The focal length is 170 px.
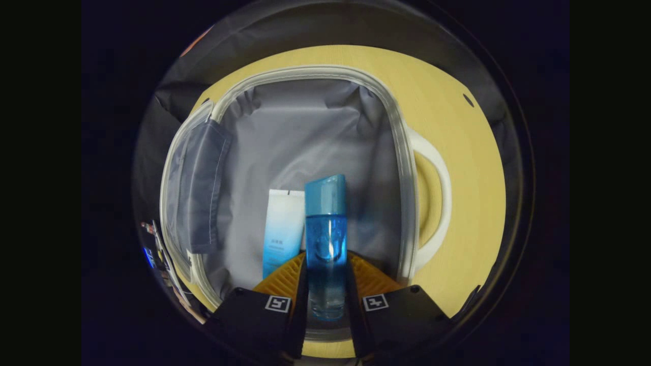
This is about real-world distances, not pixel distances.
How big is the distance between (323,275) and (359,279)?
0.102 feet

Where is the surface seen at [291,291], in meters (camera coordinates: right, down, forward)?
(-0.017, 0.061, 0.082)

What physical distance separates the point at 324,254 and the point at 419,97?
1.267ft

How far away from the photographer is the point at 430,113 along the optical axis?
0.243 meters

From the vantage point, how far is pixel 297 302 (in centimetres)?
7.2

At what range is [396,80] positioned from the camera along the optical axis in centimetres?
26.0

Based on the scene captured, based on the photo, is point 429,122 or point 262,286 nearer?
point 262,286

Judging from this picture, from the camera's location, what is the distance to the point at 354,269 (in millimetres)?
106

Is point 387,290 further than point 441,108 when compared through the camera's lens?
No

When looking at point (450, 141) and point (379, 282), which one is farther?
point (450, 141)

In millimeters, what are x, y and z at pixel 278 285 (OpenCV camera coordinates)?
(-26, 60, 86)

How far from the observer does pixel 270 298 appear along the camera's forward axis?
0.067 metres

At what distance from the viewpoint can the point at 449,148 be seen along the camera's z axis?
0.225m

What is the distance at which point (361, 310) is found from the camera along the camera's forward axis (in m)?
0.059

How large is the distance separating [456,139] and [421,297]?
0.333m

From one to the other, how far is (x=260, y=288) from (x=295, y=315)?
0.101 feet

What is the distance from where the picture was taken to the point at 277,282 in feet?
0.290

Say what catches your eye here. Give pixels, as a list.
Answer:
- clear blue bottle [325,244]
- white-and-blue tube [282,231]
- wooden tabletop [468,168]
